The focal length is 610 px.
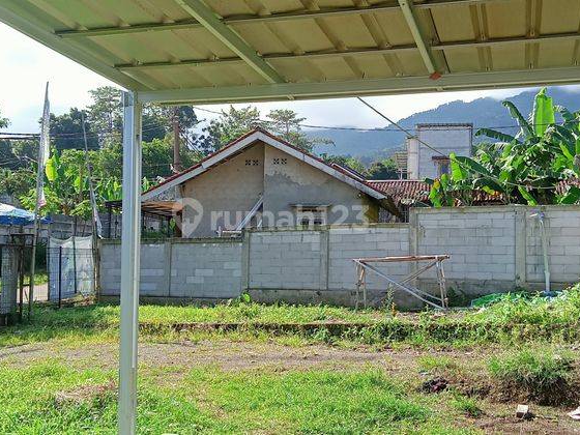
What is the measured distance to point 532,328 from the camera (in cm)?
895

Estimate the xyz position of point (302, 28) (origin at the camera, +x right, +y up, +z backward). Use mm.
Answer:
(61, 895, -2910)

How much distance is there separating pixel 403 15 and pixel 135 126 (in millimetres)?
1619

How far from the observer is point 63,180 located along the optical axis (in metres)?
25.4

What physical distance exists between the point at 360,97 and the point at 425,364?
4.54m

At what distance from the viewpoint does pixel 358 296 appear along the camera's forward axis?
13226mm

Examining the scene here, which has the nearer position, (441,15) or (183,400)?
(441,15)

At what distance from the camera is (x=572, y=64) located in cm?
314

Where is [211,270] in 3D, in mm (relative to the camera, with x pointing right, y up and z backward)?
(-1893, -1291, -14798)

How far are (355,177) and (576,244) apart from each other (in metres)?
6.11

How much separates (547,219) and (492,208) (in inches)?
41.8

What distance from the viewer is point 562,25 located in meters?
2.76

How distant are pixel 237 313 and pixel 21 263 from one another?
4.18m

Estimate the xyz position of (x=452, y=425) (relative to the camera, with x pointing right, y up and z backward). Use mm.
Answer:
(1322, -1695, -5057)

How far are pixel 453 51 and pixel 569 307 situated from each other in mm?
7777

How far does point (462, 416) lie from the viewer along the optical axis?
536cm

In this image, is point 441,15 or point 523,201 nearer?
point 441,15

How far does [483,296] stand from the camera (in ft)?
41.9

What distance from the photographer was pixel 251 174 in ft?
59.0

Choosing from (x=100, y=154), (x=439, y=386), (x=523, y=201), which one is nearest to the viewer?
(x=439, y=386)

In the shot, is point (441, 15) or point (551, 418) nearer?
point (441, 15)

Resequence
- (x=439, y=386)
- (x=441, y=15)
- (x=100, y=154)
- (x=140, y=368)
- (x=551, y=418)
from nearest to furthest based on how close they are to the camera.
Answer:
(x=441, y=15) < (x=551, y=418) < (x=439, y=386) < (x=140, y=368) < (x=100, y=154)

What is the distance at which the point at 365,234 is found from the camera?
44.8 ft
